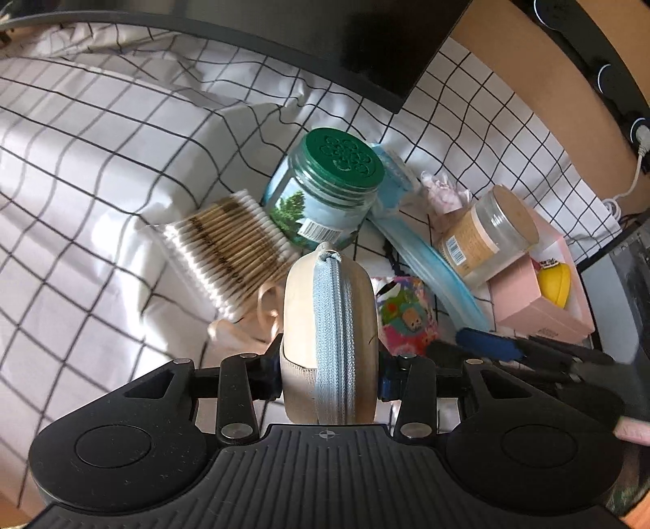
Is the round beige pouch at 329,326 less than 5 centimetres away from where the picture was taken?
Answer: No
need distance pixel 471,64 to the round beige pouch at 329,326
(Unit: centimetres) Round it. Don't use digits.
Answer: Forty-four centimetres
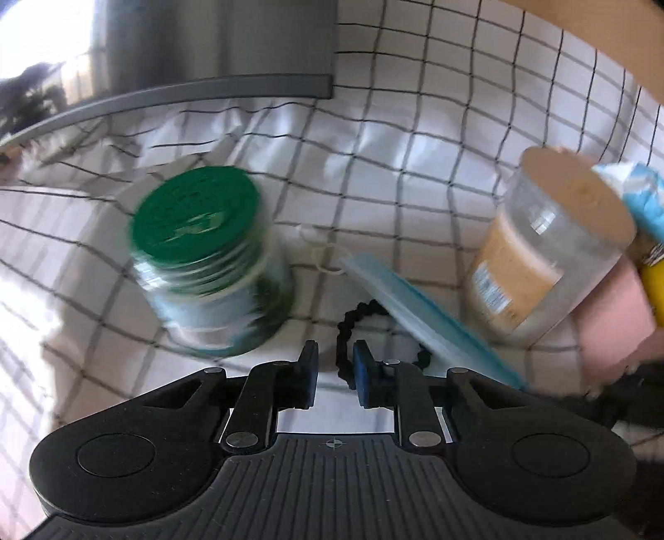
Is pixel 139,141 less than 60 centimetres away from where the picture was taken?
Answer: Yes
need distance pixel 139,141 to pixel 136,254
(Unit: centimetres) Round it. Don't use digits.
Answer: Twenty-seven centimetres
